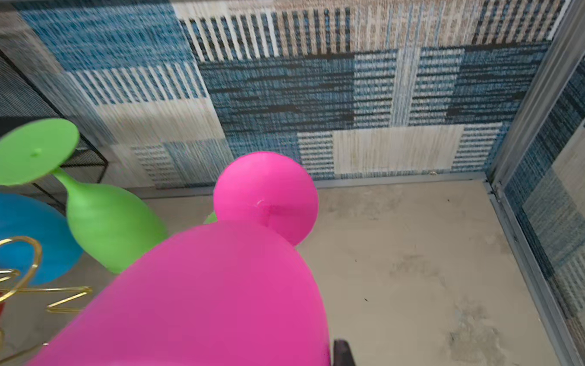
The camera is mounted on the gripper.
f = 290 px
Tell me if pixel (398, 196) is beyond 94 centimetres from the camera. Write 1 for yes and 0 for no. -> 0
I'm wondering how far pixel (62, 265) is from pixel (417, 103). [cm] Leave out the unit. -> 57.1
Which lies at the greater depth: pixel (472, 351) or pixel (125, 26)? -> pixel (125, 26)
Determine whether pixel (49, 140) is located at a distance greater than 60 centimetres from the camera. Write 1 for yes and 0 for no. -> 0
how far between pixel (49, 140) and pixel (125, 26)
[cm] Leave out the unit. -> 24.0
